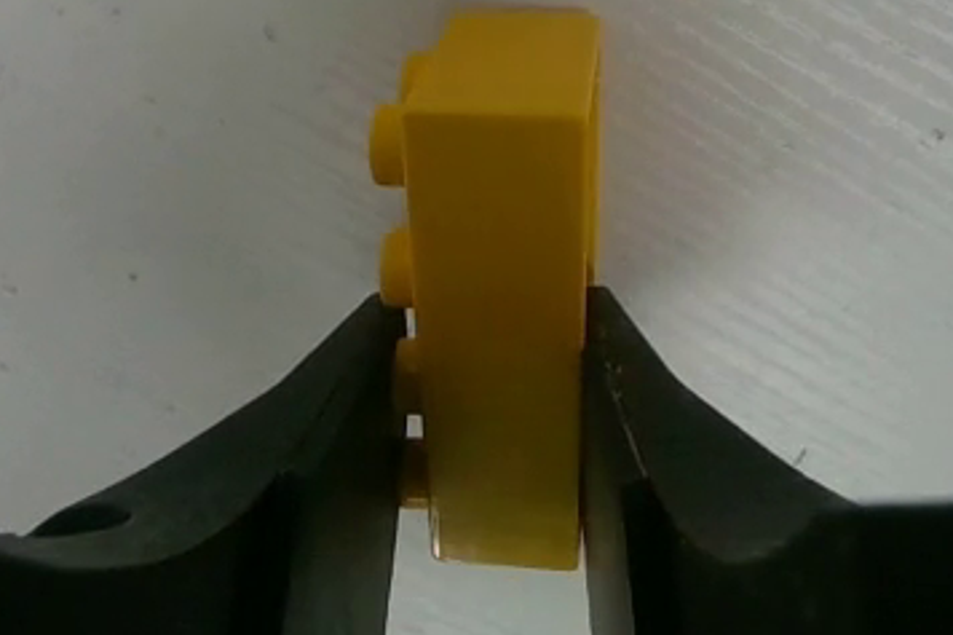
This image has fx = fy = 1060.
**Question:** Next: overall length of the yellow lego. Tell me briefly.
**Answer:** Around 2.7 inches long.

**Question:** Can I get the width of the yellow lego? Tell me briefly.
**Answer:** Maybe 1.0 inches.

